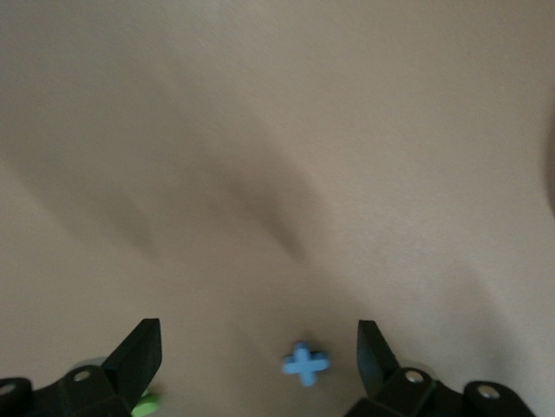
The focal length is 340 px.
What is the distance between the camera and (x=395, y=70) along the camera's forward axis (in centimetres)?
19.0

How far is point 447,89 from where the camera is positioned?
0.19 metres

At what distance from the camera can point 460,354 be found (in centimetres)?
23.0

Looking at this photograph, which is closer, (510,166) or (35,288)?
(510,166)

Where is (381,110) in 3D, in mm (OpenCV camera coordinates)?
(59, -59, 195)

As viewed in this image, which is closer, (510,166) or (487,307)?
(510,166)

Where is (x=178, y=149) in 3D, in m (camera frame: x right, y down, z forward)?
(-0.061, -0.037, 0.201)

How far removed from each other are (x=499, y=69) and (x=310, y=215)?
0.14m

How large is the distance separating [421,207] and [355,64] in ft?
0.31

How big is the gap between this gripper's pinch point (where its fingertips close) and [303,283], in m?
0.06

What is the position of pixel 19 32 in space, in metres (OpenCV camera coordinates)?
(-0.147, -0.101, 0.188)

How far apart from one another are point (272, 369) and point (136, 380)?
0.13 m

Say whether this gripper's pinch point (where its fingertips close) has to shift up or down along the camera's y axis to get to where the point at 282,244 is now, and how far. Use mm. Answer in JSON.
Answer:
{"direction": "up", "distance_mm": 42}

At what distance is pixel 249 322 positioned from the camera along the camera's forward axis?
0.741 feet

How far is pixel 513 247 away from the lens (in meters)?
0.21

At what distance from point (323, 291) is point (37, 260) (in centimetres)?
18.8

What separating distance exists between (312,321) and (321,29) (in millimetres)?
180

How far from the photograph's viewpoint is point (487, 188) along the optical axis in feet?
0.67

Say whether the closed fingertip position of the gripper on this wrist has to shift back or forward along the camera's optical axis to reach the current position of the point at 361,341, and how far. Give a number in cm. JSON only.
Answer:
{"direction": "back", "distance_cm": 2.2}

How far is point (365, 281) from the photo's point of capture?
219 millimetres

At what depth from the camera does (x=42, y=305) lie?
0.23m

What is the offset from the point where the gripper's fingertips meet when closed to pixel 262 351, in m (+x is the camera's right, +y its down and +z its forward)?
(-0.002, 0.033, 0.066)

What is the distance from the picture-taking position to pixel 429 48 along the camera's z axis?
0.19 meters
